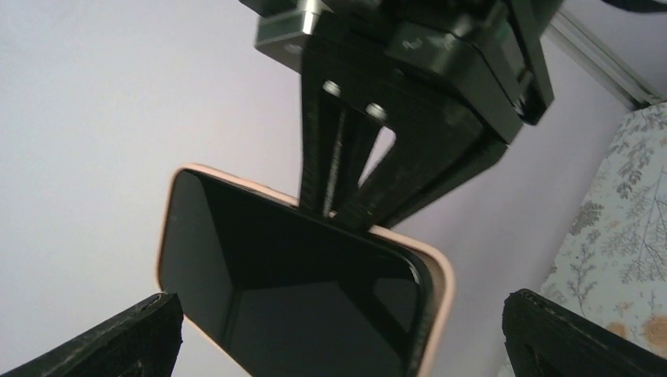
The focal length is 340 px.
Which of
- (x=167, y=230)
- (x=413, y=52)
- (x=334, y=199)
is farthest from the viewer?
(x=167, y=230)

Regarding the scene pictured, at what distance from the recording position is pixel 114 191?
370 millimetres

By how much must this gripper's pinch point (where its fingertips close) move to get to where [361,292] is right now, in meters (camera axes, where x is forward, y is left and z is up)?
(0.018, -0.007, -0.001)

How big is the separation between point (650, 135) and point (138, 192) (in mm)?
664

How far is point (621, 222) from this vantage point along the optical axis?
419 millimetres

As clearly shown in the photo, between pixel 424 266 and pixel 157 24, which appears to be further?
pixel 157 24

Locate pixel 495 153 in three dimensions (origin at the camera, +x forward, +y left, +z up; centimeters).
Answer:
(11.2, -5.3, 1.1)

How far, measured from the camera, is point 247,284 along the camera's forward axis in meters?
0.143

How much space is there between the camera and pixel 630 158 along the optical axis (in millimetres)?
470

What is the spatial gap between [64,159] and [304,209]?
0.361 metres

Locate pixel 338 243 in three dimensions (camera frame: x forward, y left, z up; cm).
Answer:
(12.0, -0.1, -2.0)

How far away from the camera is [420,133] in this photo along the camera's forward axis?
0.098 metres

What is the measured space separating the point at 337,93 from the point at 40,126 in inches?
15.75

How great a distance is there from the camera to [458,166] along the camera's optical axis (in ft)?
0.373

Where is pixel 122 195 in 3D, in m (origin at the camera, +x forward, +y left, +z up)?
(0.371, 0.234, -0.009)

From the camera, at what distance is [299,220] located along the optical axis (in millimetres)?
130

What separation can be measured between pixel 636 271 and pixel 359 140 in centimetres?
40.5

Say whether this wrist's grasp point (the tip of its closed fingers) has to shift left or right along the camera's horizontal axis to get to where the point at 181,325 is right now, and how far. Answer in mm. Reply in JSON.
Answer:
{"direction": "left", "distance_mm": 46}

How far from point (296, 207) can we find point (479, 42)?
0.087 m

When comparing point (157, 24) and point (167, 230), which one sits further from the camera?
point (157, 24)

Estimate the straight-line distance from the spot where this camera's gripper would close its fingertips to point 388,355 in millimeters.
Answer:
26

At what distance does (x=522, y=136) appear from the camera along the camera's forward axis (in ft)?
1.633

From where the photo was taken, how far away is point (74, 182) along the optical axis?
0.362 metres

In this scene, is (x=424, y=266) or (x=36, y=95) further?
(x=36, y=95)

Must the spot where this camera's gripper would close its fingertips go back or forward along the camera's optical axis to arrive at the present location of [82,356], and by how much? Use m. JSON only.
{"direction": "back", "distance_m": 0.034}

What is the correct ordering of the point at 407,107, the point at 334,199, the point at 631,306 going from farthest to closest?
the point at 631,306
the point at 334,199
the point at 407,107

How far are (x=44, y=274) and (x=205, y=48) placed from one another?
0.989ft
